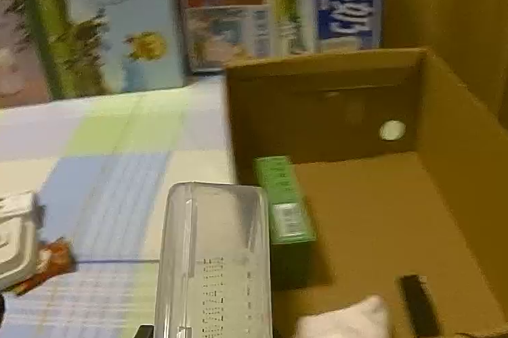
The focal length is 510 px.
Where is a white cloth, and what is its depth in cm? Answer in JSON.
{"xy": [345, 326], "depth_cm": 33.3}
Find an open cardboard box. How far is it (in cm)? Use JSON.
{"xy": [446, 155], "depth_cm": 45.7}
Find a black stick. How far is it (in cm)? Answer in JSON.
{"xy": [418, 304], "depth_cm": 38.2}
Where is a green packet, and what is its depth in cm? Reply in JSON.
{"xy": [284, 211], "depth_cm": 40.9}
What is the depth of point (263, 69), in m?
0.470
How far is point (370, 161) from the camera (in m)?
0.536
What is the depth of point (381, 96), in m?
0.491
